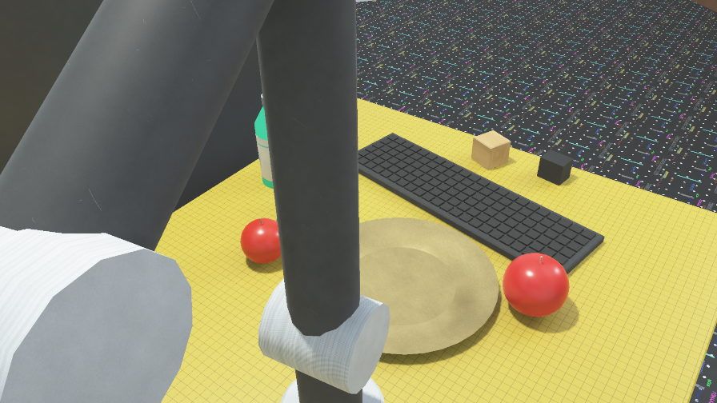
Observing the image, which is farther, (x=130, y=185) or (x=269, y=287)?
(x=269, y=287)

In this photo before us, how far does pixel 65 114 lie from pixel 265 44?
16.9 cm

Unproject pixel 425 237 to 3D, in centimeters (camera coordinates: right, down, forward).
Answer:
(10.0, 5.4, 88.6)

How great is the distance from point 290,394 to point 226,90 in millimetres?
454

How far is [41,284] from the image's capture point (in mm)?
189

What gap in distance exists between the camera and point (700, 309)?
775mm

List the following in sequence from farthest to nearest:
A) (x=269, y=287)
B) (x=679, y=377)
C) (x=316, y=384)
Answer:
(x=269, y=287) → (x=679, y=377) → (x=316, y=384)

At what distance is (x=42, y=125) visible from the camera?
0.23 m

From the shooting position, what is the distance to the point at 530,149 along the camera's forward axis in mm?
2441

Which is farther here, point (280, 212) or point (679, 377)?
point (679, 377)

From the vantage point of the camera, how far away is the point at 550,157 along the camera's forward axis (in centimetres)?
100.2

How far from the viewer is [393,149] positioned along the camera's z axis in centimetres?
107.5

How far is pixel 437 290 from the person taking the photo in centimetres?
80.7

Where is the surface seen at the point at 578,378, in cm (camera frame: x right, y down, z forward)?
(25.7, 20.7, 69.3)

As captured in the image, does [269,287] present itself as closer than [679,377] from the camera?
No

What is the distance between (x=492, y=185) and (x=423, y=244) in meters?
0.18

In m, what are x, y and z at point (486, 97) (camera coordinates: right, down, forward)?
(0.604, -0.490, 2.815)

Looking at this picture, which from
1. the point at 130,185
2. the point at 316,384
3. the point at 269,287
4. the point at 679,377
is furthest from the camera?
the point at 269,287

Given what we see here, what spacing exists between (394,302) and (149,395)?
568 mm

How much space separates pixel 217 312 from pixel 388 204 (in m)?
0.33

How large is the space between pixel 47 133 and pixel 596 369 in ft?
2.17

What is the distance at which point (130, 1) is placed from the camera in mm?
246

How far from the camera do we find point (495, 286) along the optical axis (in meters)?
0.79
